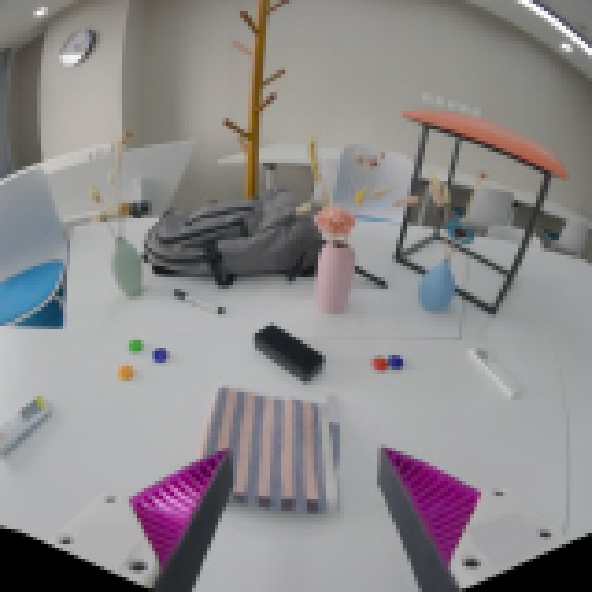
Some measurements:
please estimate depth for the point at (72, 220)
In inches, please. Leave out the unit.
55.8

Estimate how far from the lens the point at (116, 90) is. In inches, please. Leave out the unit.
69.7

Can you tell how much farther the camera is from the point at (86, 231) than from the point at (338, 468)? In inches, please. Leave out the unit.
25.7

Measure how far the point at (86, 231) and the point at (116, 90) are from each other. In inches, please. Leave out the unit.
63.6

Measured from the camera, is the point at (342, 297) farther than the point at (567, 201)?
no

